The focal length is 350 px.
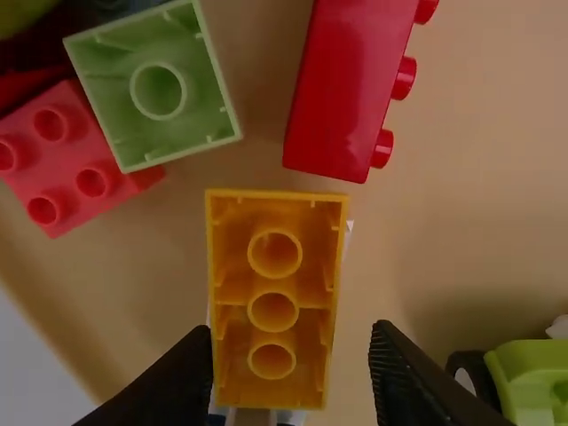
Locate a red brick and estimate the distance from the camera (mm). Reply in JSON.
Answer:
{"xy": [342, 84], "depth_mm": 73}

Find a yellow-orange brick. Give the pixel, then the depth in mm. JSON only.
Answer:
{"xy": [273, 311], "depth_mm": 93}

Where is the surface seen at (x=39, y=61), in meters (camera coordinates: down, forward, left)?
(-0.037, 0.082, 0.060)

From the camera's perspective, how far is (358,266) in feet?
0.41

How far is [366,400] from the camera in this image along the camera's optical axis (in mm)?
147

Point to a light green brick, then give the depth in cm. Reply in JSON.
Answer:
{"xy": [200, 110], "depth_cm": 8.7}

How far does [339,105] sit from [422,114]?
43 millimetres

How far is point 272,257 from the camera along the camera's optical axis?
9.0cm

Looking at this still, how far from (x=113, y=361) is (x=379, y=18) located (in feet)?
0.49

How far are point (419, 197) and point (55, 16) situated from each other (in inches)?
4.46

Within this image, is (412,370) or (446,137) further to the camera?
(446,137)

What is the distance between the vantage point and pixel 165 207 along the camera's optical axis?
11.6 cm

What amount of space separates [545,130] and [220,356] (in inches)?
4.62

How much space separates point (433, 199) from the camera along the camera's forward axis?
0.11 m

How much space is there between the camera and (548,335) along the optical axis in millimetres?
133

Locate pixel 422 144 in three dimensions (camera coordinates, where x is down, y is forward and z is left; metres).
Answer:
(-0.023, 0.108, -0.041)

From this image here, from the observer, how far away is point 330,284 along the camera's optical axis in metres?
0.09

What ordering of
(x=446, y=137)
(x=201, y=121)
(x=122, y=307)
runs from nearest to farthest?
(x=201, y=121), (x=446, y=137), (x=122, y=307)

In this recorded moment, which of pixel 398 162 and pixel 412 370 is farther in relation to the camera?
pixel 398 162

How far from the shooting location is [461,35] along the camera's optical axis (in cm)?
9.7
